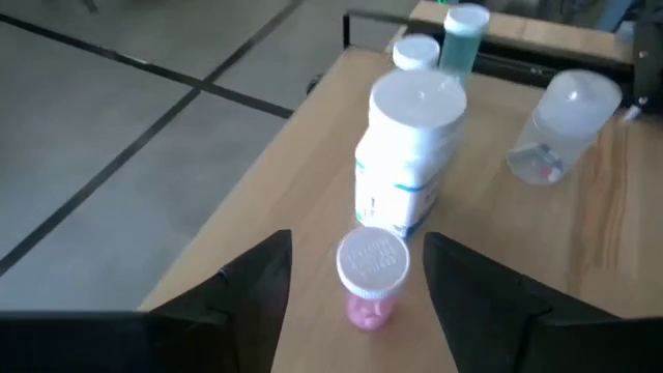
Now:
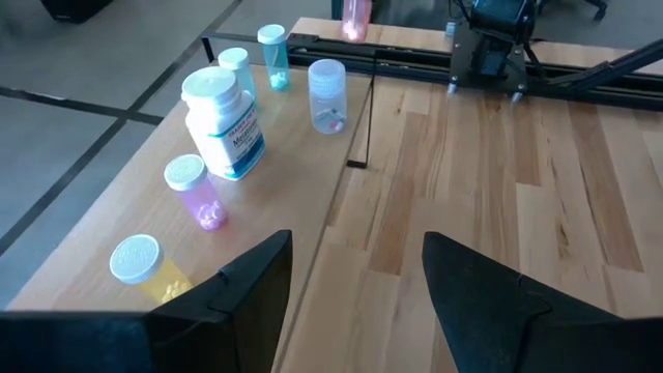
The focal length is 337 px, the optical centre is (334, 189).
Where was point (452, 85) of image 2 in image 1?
[635, 109]
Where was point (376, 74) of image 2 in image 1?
[522, 81]
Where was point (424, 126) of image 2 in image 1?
[591, 161]
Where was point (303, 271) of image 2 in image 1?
out of view
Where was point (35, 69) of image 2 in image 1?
[126, 32]
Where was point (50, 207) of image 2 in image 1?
[123, 168]
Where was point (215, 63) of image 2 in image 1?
[351, 51]
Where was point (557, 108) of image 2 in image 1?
out of view
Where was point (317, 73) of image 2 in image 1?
[567, 94]
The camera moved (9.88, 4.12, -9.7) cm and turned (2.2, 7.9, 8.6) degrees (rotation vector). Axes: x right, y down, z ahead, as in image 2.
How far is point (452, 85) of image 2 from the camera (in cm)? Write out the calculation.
Same point in image 1: (635, 109)
Lens distortion: small
Corrected for the turn = (635, 109) rotated by (-2.2, -7.9, -8.6) degrees = (546, 94)
Shift in x = 546 - 452 = 94 px
Pixels from centre = 546 - 334 = 212 px
Depth = (focal length × move right - pixels from centre × move ahead) / shift = (337 × 9.88 - 212 × (-9.7)) / 94 = (3329.56 - (-2056.4)) / 94 = 5385.96 / 94 = 57.3 cm
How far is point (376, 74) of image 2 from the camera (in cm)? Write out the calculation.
Same point in image 1: (522, 81)
Lens distortion: small
Corrected for the turn = (522, 81) rotated by (-2.2, -7.9, -8.6) degrees = (448, 79)
Shift in x = 448 - 376 = 72 px
Pixels from centre = 448 - 334 = 114 px
Depth = (focal length × move right - pixels from centre × move ahead) / shift = (337 × 9.88 - 114 × (-9.7)) / 72 = (3329.56 - (-1105.8)) / 72 = 4435.36 / 72 = 61.6 cm
